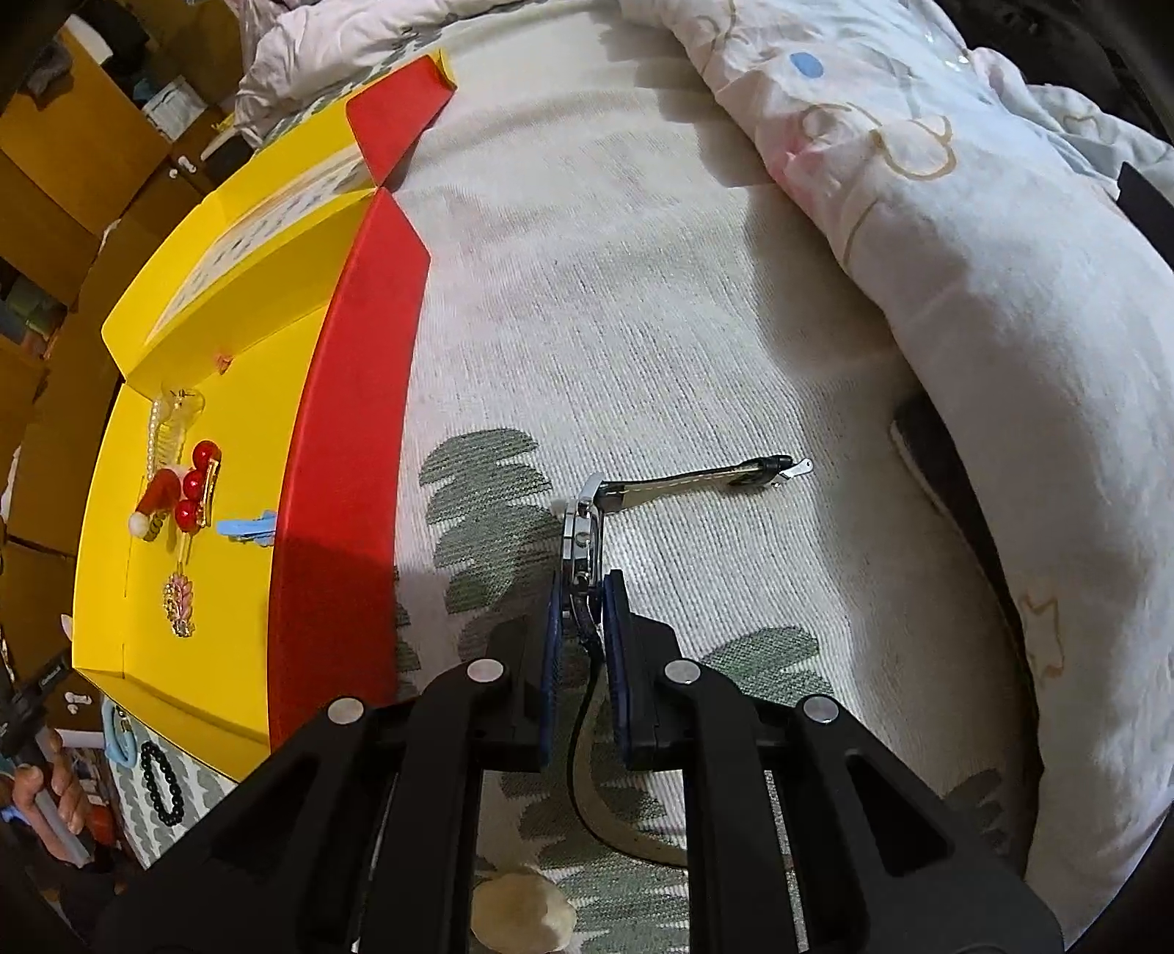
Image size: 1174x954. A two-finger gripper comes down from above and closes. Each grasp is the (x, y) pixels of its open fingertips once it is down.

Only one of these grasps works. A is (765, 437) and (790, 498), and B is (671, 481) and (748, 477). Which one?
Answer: A

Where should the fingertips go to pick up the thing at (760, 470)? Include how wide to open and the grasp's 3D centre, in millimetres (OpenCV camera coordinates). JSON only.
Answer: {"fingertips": [[704, 443], [715, 517]], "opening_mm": 26, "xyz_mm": [43, 3, 146]}

